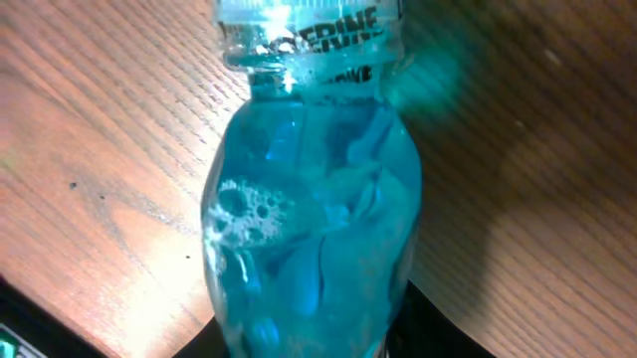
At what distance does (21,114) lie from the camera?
0.153 meters

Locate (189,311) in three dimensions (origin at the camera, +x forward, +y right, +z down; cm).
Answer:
(18.4, -7.2, 7.7)

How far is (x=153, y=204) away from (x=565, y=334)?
174 millimetres

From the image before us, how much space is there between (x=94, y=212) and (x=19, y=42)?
0.084 meters

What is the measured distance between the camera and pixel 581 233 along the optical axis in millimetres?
95

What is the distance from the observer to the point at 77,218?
178mm

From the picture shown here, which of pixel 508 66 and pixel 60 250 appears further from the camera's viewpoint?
pixel 60 250

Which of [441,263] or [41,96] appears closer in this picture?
[441,263]

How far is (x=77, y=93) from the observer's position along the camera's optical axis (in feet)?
0.442

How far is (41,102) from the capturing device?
0.144 metres

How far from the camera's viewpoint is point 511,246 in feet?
0.340

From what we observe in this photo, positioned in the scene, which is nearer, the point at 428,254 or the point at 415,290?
the point at 415,290

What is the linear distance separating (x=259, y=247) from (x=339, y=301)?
0.019m

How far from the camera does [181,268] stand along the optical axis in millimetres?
167

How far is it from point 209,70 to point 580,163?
116 mm

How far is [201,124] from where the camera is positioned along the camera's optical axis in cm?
12.2

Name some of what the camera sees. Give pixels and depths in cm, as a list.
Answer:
- bottle (310,219): 6.5 cm

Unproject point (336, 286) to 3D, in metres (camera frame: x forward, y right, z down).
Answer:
(0.063, 0.004, 0.021)
